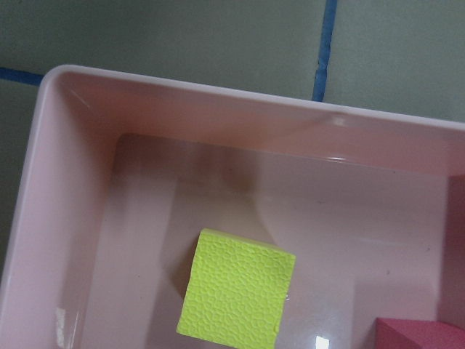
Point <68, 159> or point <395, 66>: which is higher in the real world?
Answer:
point <68, 159>
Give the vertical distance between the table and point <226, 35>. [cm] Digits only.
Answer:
0.0
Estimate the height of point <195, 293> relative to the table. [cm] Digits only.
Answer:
6.4
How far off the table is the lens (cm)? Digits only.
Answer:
27.8
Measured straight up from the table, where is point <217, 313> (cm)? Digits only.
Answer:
6.4
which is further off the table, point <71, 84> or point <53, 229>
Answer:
point <71, 84>
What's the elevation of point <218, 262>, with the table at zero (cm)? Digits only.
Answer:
6.4
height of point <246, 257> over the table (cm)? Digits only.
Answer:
6.4
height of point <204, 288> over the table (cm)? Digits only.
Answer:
6.4
